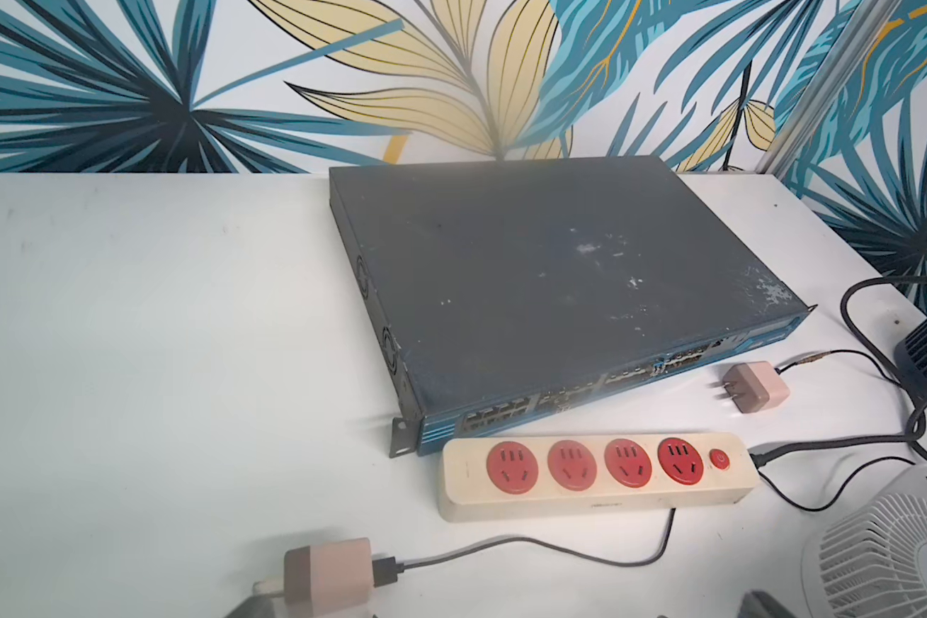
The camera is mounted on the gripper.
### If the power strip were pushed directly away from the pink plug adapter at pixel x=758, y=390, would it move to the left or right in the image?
left

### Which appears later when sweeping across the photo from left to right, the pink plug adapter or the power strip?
the pink plug adapter

